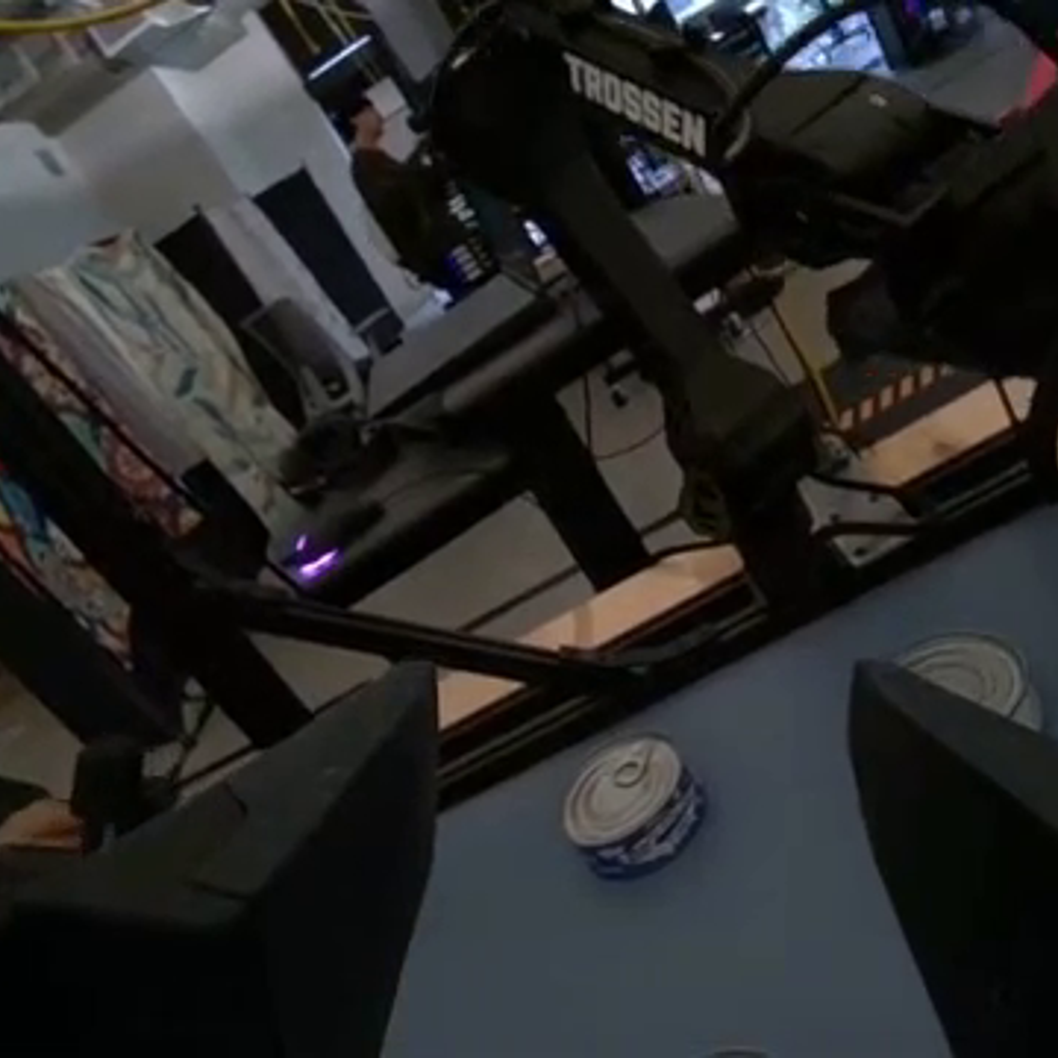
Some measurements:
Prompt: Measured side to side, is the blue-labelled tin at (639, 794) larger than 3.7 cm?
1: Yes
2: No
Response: 1

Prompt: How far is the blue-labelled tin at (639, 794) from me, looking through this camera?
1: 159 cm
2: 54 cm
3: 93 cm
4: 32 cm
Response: 2

